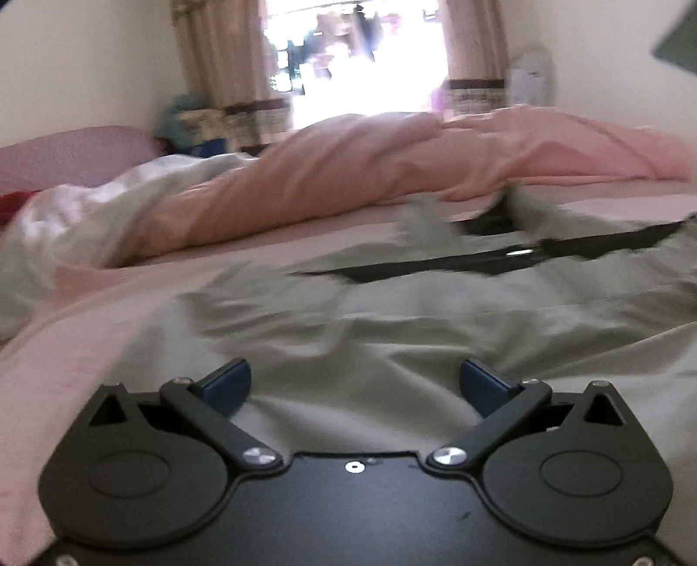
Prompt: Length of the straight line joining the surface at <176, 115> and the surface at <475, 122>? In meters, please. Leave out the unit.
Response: 2.06

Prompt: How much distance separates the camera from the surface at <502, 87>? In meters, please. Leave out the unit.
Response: 1.88

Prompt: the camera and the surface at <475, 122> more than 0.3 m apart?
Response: yes

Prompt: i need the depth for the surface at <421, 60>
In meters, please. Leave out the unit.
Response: 2.21

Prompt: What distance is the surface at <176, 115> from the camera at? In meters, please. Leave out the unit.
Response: 1.80

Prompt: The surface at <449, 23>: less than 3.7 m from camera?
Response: yes

